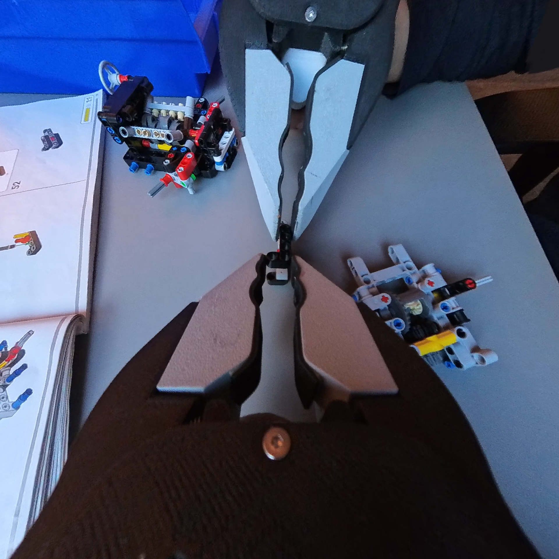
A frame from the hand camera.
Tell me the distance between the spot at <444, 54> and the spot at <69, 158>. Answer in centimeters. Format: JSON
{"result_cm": 36.8}
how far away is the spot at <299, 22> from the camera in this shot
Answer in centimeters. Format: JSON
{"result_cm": 11.6}
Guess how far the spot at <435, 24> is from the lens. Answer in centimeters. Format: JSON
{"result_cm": 20.3}
